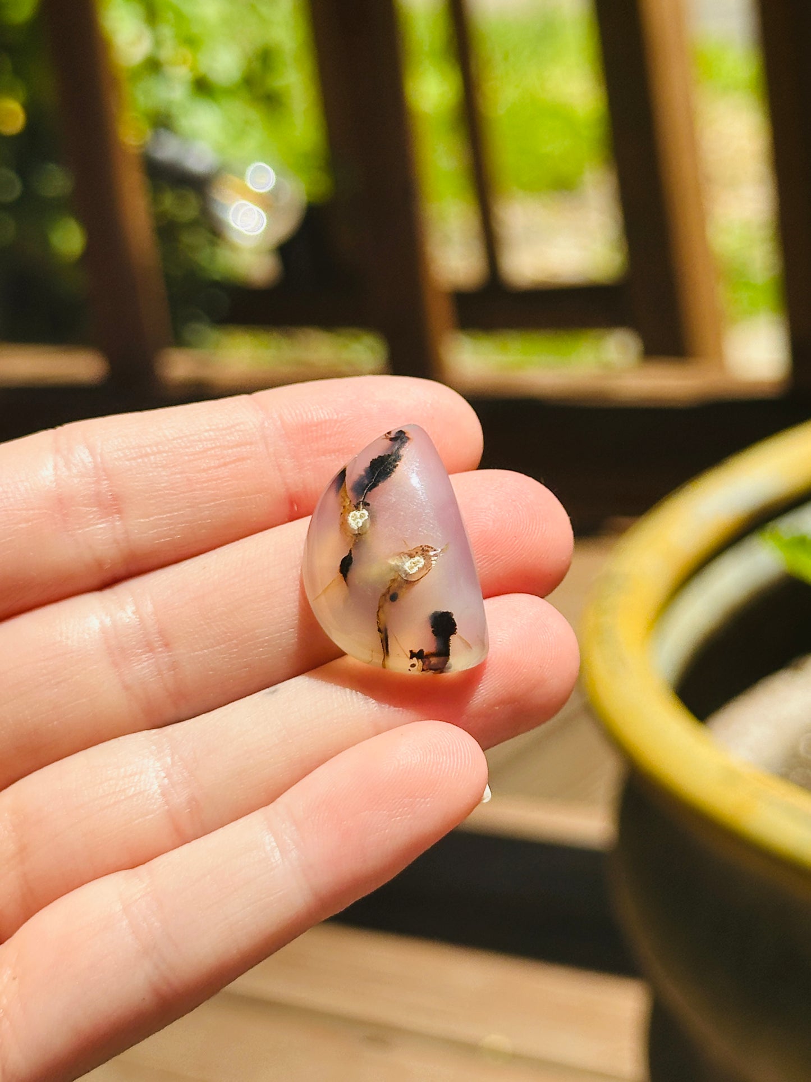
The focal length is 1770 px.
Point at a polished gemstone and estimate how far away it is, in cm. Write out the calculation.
Position in the image: (395, 561)
Opposite edges: (371, 444), (418, 671)
Size in the image = sqrt((418 - 371)^2 + (671 - 444)^2) = 232 px
Actual size ≈ 2.8 cm
Depth = focal length * actual size / size in the image = 1770 * 2.8 / 232 = 21.4 cm
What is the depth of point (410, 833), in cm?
19.7
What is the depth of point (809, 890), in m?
0.180
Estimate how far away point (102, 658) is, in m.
0.224
